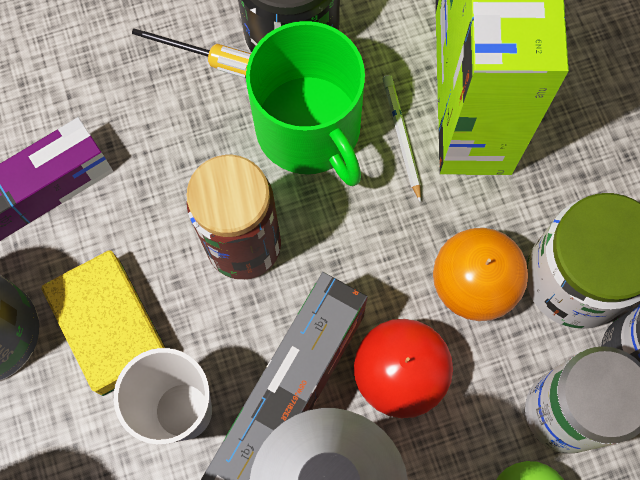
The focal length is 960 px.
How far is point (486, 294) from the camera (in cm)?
73.4
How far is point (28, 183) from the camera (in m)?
0.78
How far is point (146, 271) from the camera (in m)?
0.81
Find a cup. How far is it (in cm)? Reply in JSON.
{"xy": [163, 397], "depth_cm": 77.2}
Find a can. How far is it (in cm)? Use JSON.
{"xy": [586, 401], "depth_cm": 65.3}
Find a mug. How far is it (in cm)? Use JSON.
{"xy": [305, 94], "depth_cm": 84.3}
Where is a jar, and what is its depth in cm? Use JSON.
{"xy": [234, 216], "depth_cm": 67.2}
